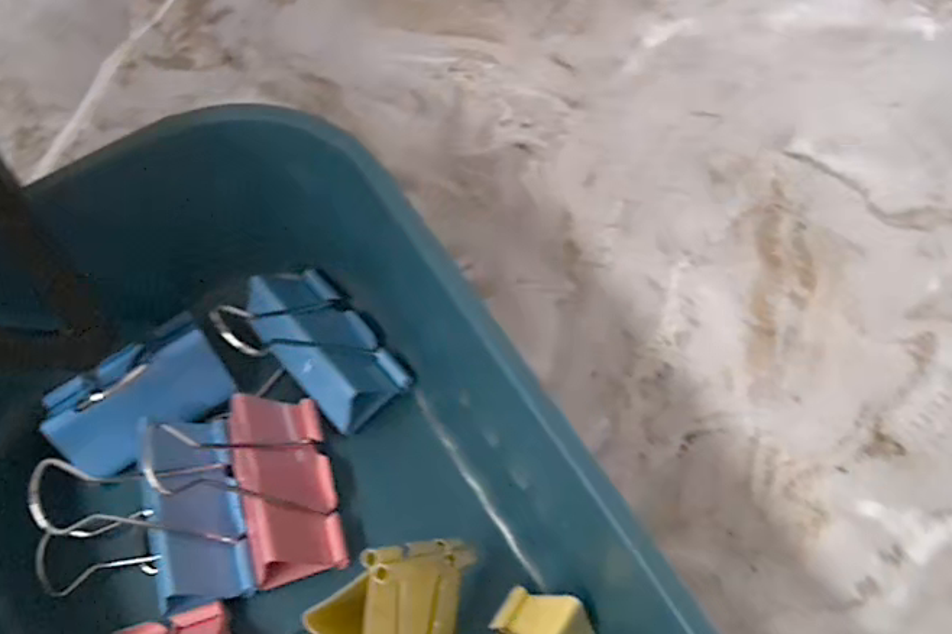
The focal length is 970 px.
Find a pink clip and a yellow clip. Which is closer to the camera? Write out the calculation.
Pink clip: at (291, 521), depth ≈ 27.6 cm
Yellow clip: at (388, 617), depth ≈ 23.8 cm
Depths: 23.8 < 27.6
Answer: yellow clip
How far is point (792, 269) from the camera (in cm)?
33.1
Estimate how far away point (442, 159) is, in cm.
34.8
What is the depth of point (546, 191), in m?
0.343
